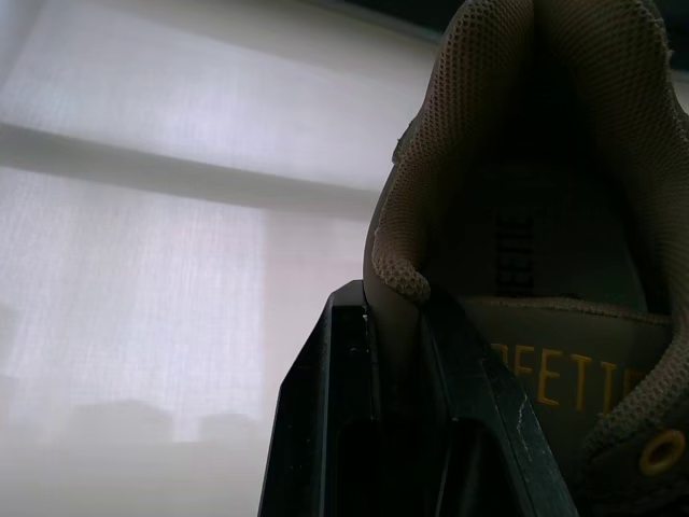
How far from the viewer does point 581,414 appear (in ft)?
0.257

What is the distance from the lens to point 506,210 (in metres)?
0.107

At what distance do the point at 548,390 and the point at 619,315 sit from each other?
2.0cm

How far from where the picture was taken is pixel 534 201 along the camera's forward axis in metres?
0.105

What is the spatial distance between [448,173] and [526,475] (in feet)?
0.184

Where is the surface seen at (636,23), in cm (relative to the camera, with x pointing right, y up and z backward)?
(4.6, 3.8, -6.8)

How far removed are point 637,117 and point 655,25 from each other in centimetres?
1.5

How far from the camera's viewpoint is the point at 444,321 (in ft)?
0.258

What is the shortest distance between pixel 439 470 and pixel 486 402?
0.49 inches

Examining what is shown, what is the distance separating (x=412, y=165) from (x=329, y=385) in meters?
0.044

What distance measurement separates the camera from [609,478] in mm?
72

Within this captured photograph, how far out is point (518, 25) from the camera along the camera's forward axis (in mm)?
75

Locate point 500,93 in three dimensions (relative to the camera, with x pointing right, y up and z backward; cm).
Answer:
(2.9, 3.2, -8.1)

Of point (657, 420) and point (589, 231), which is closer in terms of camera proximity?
point (657, 420)

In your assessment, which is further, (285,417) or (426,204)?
(426,204)

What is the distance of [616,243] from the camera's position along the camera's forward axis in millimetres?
98

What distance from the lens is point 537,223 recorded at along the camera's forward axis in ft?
0.345

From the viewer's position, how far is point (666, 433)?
0.064 m

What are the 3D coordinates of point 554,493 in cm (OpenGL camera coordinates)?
(2.6, -3.0, -5.4)

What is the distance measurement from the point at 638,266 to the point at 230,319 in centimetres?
42.4
